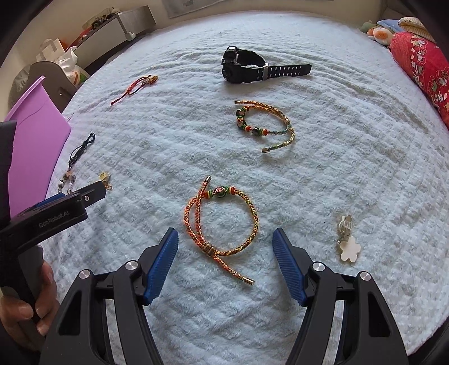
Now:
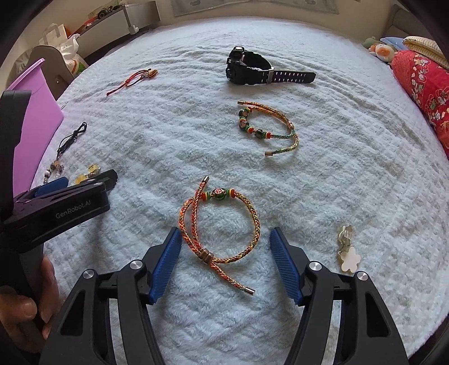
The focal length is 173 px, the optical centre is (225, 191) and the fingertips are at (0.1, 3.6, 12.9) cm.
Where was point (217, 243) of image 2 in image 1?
[219, 237]
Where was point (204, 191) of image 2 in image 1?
[207, 190]
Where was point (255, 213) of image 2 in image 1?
[253, 208]
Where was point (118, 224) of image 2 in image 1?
[130, 225]
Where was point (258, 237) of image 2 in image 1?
[257, 230]
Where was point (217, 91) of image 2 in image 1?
[215, 92]
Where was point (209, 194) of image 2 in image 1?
[211, 193]
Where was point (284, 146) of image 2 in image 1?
[281, 141]
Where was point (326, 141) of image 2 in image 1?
[323, 132]
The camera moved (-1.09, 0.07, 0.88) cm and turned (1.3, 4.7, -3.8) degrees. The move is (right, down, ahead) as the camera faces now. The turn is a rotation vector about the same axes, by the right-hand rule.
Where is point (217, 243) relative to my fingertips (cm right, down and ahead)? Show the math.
In image 1: (219, 237)
Lens distortion: small
Corrected for the turn = (219, 237) rotated by (-1.3, -4.7, 3.8) degrees = (201, 241)
Disparity in x = 201 − 217 = -16 px
Pixels from centre = 201 − 225 = -24 px
Depth = (focal length × move right − pixels from centre × move ahead) / disparity = (173 × (-1.09) − (-24) × 0.88) / (-16) = (-188.57 − (-21.12)) / (-16) = -167.45 / (-16) = 10.5 cm
Right of the camera = (x − centre x) × depth / focal length = (217 − 225) × 10.5 / 173 = -0.5 cm
Down from the camera = (y − centre y) × depth / focal length = (243 − 191) × 10.5 / 173 = 3.2 cm
Offset = (right, down, depth) − fingertips = (-0.5, 3.2, 10.5) − (0.1, 3.6, 12.9) = (-0.6, -0.4, -2.4) cm
Between the fingers? maybe
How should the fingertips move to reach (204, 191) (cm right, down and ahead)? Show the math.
In image 1: (207, 190)
Lens distortion: small
Corrected for the turn = (207, 190) rotated by (-1.3, -4.7, 3.8) degrees = (192, 192)
Disparity in x = 192 − 204 = -12 px
Pixels from centre = 192 − 225 = -33 px
Depth = (focal length × move right − pixels from centre × move ahead) / disparity = (173 × (-1.09) − (-33) × 0.88) / (-12) = (-188.57 − (-29.04)) / (-12) = -159.53 / (-12) = 13.3 cm
Right of the camera = (x − centre x) × depth / focal length = (204 − 225) × 13.3 / 173 = -1.6 cm
Down from the camera = (y − centre y) × depth / focal length = (191 − 191) × 13.3 / 173 = 0.0 cm
Offset = (right, down, depth) − fingertips = (-1.6, 0.0, 13.3) − (0.1, 3.6, 12.9) = (-1.7, -3.6, 0.4) cm
Between the fingers? no
